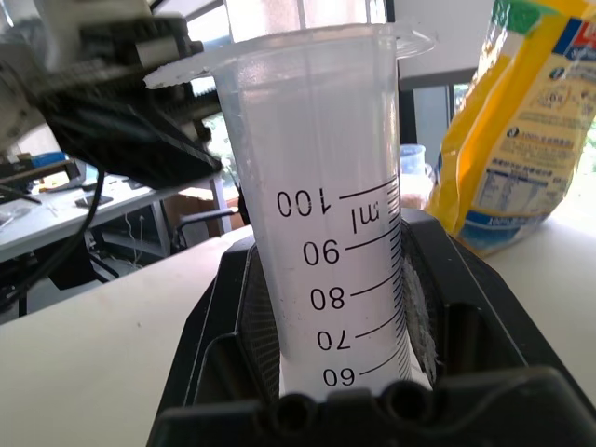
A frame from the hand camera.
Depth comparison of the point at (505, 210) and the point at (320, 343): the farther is the point at (505, 210).
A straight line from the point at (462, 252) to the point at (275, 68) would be 2 in long.
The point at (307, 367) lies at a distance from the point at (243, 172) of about 2 in.
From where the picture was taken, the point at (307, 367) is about 3 in away.
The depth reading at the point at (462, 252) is 3 in.
